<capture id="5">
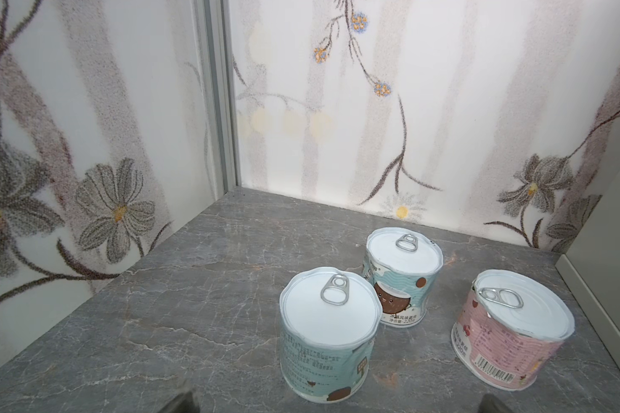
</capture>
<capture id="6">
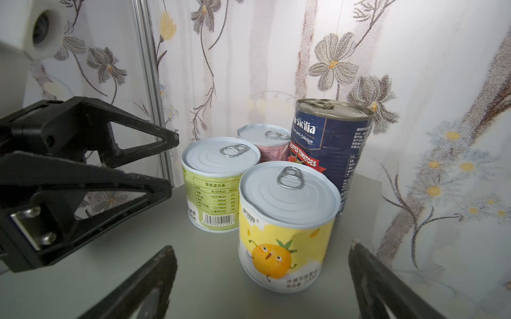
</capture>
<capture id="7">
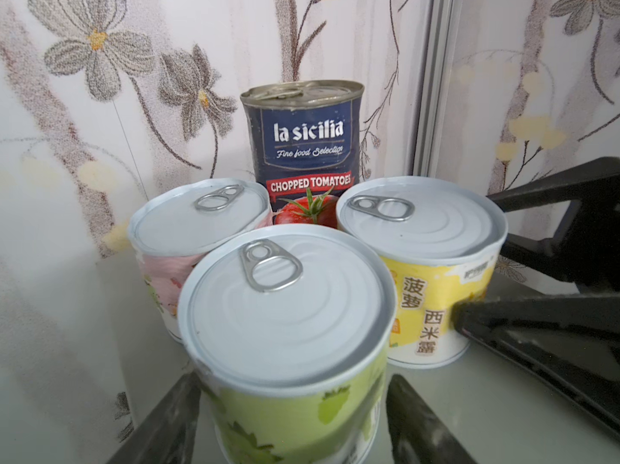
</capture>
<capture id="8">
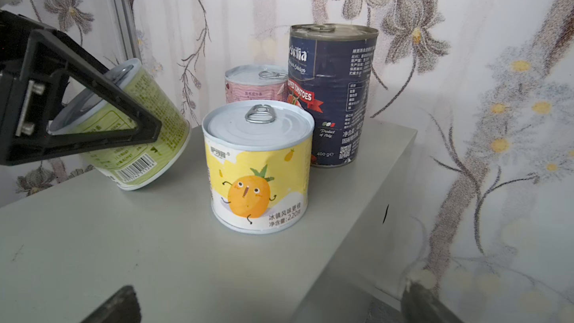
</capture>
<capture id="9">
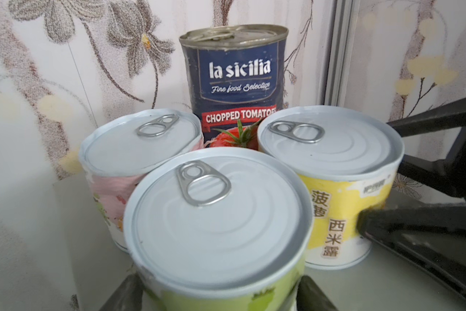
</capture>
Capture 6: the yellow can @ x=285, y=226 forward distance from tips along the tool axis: 0.6 inches
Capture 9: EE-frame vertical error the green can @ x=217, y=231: 0.9 inches up
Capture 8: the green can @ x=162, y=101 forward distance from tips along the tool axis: 5.6 inches
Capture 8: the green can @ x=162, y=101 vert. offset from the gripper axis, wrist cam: 0.9 inches up
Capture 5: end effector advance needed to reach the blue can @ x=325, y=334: 3.1 inches
